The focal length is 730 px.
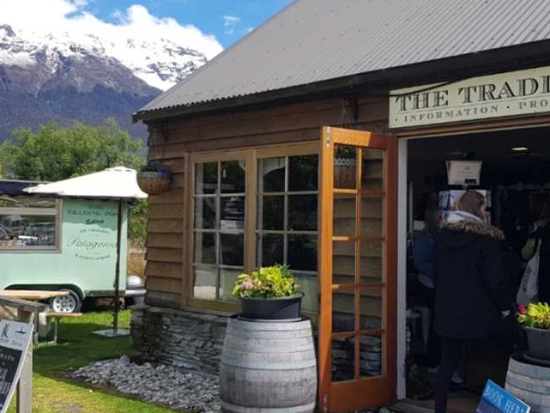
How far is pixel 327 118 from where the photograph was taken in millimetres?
6453

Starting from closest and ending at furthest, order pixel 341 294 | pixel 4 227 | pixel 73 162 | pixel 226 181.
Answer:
pixel 341 294
pixel 226 181
pixel 4 227
pixel 73 162

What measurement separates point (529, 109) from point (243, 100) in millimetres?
2870

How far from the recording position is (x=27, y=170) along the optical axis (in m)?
56.5

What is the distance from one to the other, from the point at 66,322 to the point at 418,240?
7.85 m

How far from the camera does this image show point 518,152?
9.89 meters

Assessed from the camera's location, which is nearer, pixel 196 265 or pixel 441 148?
pixel 196 265

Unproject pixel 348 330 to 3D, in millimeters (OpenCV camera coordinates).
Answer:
(594, 994, 5821)

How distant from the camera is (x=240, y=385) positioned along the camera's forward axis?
4.94 meters

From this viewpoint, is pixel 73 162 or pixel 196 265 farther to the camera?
pixel 73 162

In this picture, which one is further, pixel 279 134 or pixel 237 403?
pixel 279 134

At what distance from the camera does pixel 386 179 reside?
5.81 metres

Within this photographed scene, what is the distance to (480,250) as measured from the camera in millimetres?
5075

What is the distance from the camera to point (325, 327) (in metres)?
5.29

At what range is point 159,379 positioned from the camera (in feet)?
24.2

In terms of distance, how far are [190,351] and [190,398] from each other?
3.63 feet

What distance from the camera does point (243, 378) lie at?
4928mm

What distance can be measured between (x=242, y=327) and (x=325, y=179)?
4.05 feet

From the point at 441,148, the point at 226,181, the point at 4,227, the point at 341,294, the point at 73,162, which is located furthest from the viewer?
the point at 73,162

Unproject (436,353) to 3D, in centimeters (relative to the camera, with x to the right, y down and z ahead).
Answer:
(143, 130, 638)

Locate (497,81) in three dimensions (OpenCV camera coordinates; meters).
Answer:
(1.60, -0.89, 5.21)

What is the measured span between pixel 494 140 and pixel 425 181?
119 inches

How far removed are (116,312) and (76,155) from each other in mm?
50396
